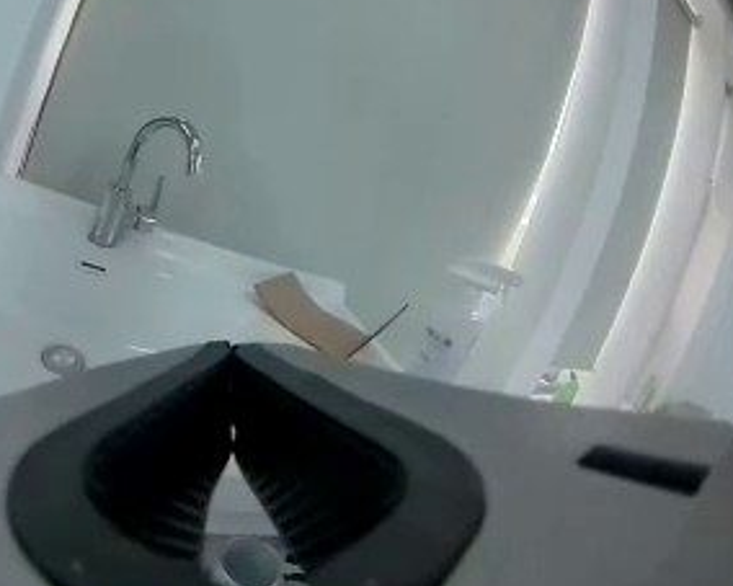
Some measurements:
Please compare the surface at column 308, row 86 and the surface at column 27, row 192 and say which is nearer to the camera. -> The surface at column 27, row 192.
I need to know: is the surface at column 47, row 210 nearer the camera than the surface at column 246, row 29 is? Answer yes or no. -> Yes.
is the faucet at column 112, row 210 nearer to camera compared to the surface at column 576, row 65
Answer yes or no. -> Yes.
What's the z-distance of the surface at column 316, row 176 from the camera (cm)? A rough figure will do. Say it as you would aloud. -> Ninety-eight centimetres.
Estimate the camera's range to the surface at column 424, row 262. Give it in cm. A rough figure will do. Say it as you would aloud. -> One hundred thirty centimetres.
